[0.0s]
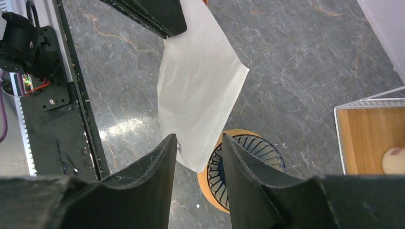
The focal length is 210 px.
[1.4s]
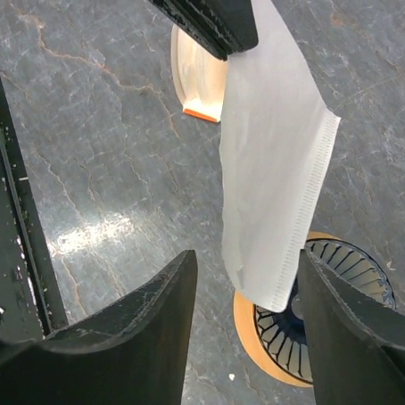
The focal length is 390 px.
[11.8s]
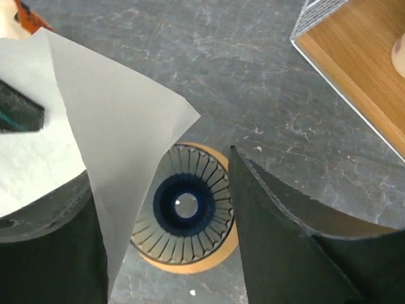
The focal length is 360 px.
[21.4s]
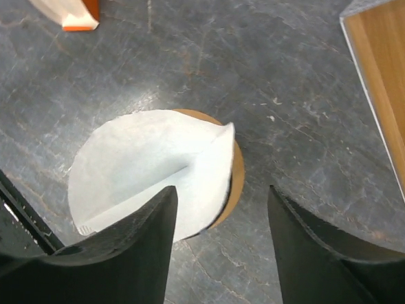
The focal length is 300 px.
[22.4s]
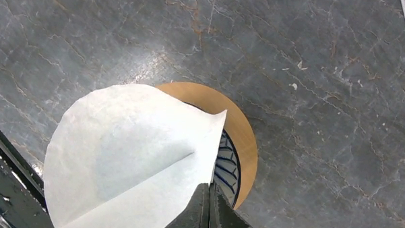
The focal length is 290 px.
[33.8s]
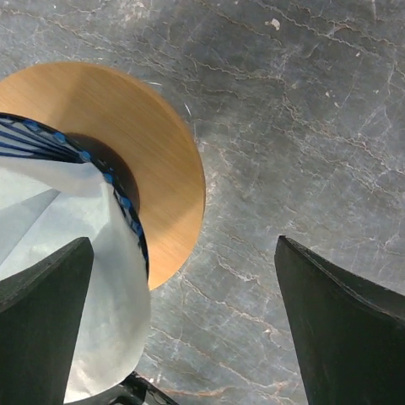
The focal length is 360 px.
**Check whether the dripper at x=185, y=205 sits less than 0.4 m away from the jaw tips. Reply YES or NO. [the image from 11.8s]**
YES

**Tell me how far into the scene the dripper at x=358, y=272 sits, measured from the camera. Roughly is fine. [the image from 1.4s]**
0.27 m

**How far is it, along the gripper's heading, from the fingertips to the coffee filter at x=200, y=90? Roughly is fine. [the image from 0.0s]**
0.03 m

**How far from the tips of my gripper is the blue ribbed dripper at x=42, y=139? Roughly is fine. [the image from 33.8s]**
0.07 m

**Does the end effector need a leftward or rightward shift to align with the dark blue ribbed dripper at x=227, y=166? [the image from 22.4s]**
right

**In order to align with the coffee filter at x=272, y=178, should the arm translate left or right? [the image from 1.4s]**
right

